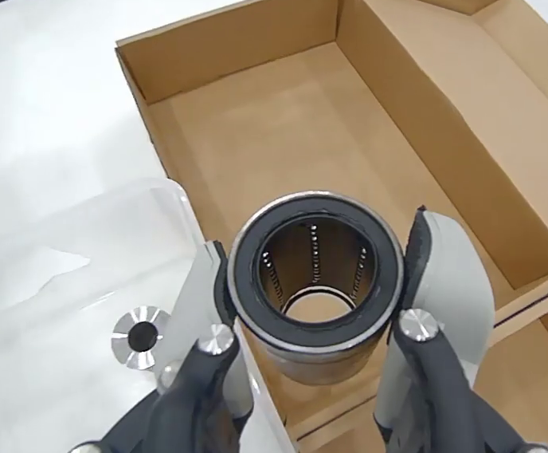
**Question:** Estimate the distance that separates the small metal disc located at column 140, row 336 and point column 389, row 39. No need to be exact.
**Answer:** 30 centimetres

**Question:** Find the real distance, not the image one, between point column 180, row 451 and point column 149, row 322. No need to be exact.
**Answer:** 19 centimetres

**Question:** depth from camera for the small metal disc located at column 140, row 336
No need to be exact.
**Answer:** 24 centimetres

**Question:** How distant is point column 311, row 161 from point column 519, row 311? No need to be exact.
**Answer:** 21 centimetres

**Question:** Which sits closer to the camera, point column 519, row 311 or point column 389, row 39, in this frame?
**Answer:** point column 519, row 311

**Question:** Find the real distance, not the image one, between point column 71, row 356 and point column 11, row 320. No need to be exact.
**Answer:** 5 centimetres

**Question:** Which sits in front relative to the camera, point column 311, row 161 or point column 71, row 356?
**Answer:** point column 71, row 356

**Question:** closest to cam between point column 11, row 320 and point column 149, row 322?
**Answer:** point column 149, row 322

